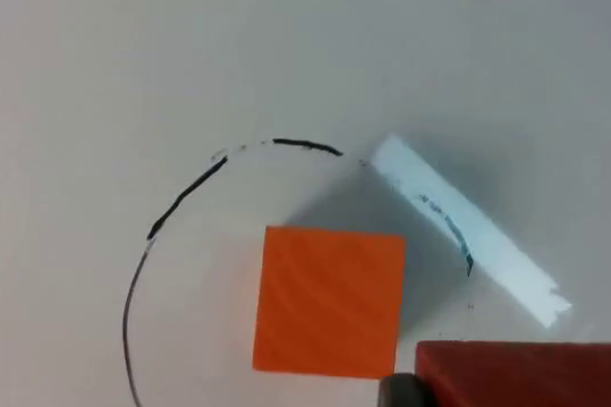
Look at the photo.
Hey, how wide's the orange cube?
4.6 centimeters.
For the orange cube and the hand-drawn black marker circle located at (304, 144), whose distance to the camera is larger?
The hand-drawn black marker circle.
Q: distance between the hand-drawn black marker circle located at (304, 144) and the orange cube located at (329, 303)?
8.4 centimeters.
